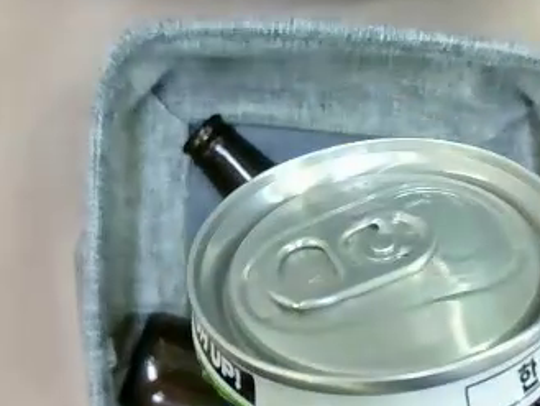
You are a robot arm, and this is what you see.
Does the camera see the surface at [107, 360] at a greater distance than the surface at [476, 339]? (yes/no)
Yes.
Which is further into the scene, the can at [398, 329] or the surface at [146, 206]?
surface at [146, 206]
What's the distance from my viewpoint to the surface at [404, 135] (m)?
0.310
